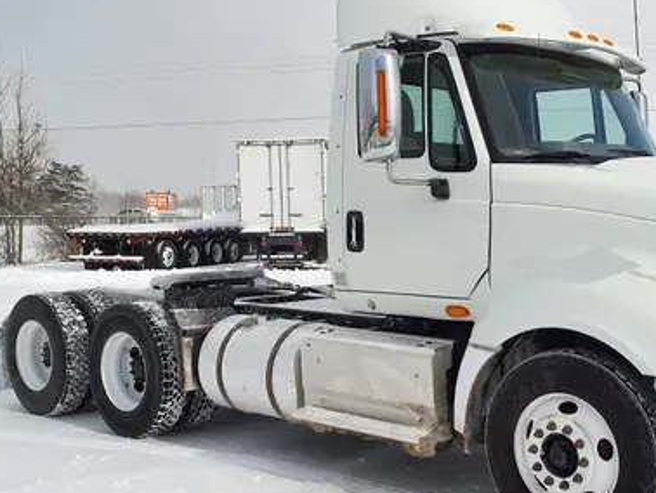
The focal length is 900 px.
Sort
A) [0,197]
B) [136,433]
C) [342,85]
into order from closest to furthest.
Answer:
[342,85] < [136,433] < [0,197]

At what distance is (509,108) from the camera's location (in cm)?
521

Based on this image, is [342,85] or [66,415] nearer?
[342,85]

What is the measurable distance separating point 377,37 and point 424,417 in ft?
7.93

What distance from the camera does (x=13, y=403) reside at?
898cm

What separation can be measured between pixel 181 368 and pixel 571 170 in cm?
358

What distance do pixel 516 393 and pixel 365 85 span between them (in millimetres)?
1923

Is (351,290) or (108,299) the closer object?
(351,290)

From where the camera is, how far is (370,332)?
585 centimetres

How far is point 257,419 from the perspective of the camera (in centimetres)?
799

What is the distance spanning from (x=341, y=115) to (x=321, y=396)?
186cm

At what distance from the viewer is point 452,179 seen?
527cm

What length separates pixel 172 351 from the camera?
23.1ft

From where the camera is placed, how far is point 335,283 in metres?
6.08

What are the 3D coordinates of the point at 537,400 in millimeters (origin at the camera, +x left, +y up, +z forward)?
(-1074, -790, 4521)

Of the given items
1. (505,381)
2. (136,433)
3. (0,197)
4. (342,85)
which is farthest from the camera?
(0,197)

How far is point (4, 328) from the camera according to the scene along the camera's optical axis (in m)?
8.59

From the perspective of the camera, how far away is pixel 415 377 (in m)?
5.31

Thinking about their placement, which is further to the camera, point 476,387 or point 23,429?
point 23,429

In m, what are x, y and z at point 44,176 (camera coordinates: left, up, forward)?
(11.56, 2.85, 38.61)

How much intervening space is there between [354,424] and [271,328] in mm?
1180

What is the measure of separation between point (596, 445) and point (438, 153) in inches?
76.9

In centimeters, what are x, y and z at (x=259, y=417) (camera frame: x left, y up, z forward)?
(61, -152, 804)
